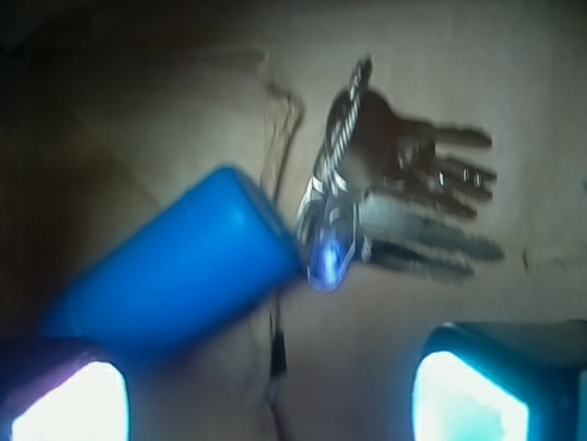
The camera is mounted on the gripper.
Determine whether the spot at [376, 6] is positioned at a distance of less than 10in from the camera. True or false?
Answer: True
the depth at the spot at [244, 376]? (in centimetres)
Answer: 12.1cm
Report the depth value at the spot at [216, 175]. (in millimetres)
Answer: 94mm
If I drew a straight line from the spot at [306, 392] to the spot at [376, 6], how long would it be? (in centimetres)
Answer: 12.1cm
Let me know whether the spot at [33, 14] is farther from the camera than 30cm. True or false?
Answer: False
